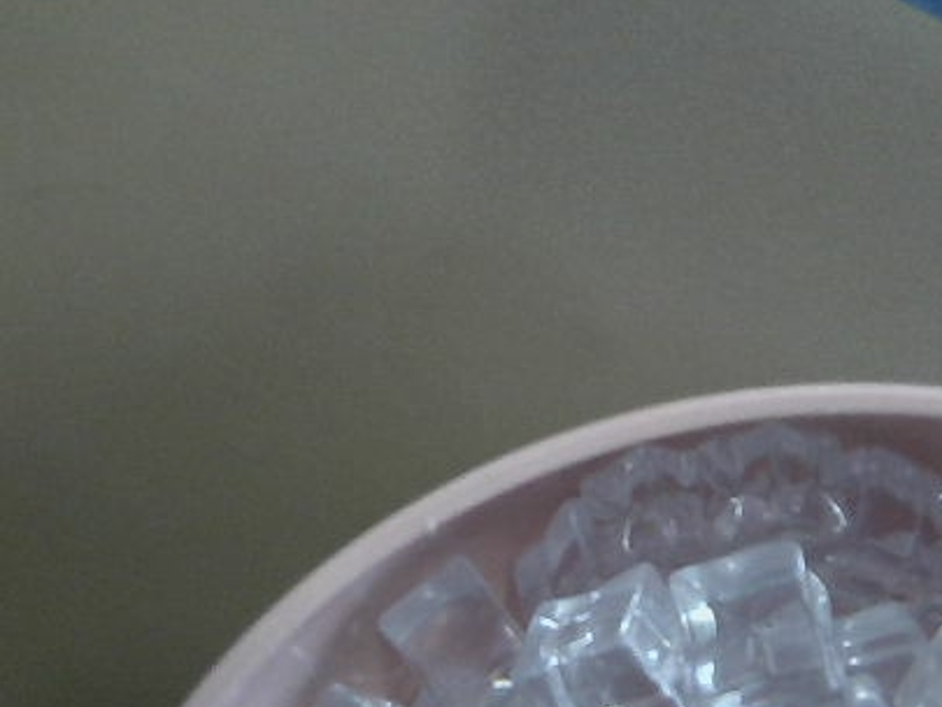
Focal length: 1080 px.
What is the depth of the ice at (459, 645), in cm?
19.9
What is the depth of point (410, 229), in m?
0.219
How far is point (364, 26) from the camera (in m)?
0.213
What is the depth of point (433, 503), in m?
0.127
